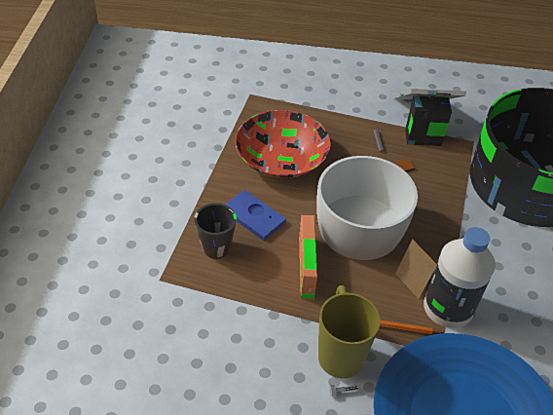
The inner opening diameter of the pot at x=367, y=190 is 5.3 inches.
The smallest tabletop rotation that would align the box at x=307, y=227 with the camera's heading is 3 degrees.
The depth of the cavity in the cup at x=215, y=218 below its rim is 2.5 inches.
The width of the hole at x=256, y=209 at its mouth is 1.0 inches.
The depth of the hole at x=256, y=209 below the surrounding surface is 0.2 inches.
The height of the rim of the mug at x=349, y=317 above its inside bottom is 3.5 inches.
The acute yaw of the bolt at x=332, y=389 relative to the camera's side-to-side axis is 9 degrees.
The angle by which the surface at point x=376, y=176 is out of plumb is 4 degrees.
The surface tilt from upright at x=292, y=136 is 50 degrees.
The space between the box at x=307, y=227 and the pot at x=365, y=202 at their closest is 0.3 inches.
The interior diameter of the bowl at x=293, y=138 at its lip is 5.9 inches.
